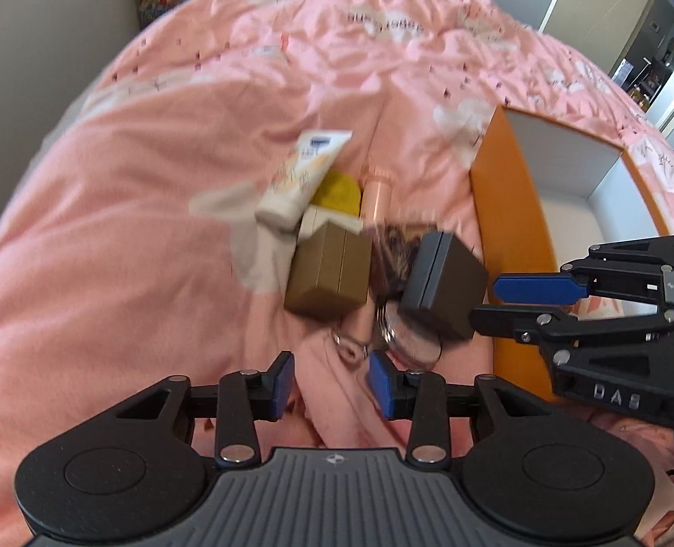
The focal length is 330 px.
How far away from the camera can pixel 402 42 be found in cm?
53.0

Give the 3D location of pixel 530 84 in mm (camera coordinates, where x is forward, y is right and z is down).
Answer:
(550, 437, -430)

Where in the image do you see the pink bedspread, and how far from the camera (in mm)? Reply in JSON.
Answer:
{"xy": [157, 208], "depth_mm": 196}

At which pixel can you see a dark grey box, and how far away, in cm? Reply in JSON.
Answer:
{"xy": [442, 283], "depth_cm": 25.1}

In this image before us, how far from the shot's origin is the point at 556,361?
0.337 feet

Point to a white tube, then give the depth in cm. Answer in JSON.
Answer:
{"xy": [303, 180], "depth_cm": 27.6}

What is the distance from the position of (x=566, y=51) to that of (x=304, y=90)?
1.19 meters

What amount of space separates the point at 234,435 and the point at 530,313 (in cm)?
13.5

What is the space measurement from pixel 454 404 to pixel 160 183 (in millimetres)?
244

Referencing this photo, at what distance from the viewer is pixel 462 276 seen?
0.878ft

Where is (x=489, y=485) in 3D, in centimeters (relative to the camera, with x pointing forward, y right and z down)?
(4.7, 2.9, 3.9)

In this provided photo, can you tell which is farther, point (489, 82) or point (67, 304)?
point (489, 82)

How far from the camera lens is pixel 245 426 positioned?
2.74 inches

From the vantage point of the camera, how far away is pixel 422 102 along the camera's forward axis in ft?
1.28

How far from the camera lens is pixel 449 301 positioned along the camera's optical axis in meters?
0.26

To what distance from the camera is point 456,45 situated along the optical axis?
1.770 ft

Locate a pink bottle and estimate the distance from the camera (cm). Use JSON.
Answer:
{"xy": [376, 192], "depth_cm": 31.9}

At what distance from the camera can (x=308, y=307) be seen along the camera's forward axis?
0.26 meters

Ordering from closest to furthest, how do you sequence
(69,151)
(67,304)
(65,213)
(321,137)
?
(67,304)
(65,213)
(69,151)
(321,137)

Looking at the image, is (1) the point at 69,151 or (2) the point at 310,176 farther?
(2) the point at 310,176

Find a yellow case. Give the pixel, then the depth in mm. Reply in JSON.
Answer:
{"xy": [338, 191], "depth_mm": 323}

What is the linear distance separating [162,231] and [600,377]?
23.2 cm

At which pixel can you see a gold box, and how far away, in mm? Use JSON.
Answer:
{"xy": [328, 271], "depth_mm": 236}
